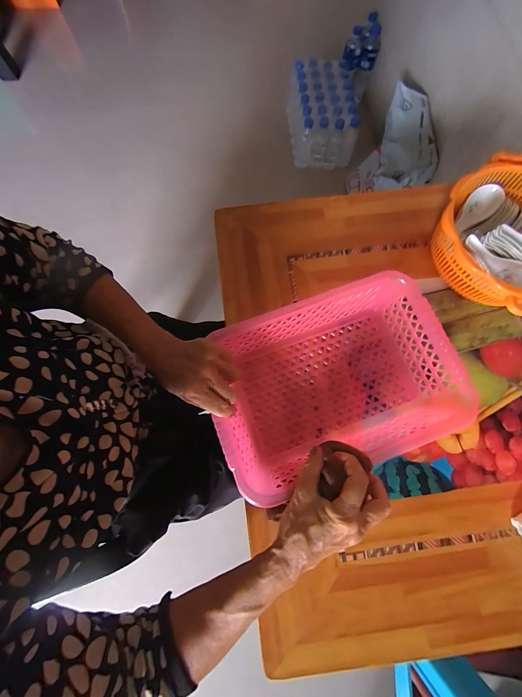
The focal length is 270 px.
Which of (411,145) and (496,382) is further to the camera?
(411,145)

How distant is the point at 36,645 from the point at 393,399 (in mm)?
438

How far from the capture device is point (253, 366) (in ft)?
1.36

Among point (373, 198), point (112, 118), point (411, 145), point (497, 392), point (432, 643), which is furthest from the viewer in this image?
point (112, 118)

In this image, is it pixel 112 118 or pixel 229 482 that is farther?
pixel 112 118

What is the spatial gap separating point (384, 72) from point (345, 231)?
1.16 metres

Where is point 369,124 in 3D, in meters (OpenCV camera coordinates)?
(0.454, -0.938, 1.134)

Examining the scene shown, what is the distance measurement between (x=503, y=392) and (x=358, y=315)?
24.2 centimetres

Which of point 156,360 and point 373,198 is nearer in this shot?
point 156,360

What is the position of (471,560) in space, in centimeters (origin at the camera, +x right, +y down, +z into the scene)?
(27.3, 27.5, 35.2)

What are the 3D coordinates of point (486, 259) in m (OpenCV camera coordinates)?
(0.340, -0.134, 0.409)

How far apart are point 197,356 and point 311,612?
351 millimetres

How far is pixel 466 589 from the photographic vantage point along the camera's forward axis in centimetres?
34.5

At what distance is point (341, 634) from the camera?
1.102ft

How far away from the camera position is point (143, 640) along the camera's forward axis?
9.97 inches

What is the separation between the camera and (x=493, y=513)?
368mm

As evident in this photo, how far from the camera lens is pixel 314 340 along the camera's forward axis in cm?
42.5

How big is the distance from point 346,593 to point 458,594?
142 mm

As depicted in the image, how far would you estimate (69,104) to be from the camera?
50.16 inches

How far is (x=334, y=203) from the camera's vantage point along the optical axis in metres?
0.49

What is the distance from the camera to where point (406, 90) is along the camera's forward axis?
80.2 centimetres

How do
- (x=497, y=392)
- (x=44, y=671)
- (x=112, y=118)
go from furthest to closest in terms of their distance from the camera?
(x=112, y=118) → (x=497, y=392) → (x=44, y=671)

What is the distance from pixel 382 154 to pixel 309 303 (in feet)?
2.77
